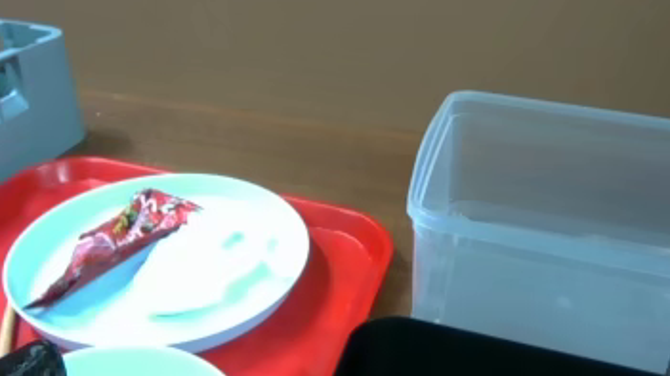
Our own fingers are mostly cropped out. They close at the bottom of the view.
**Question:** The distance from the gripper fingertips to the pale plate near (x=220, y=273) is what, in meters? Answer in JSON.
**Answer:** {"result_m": 0.32}

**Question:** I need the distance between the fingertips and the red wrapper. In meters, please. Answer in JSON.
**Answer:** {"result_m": 0.37}

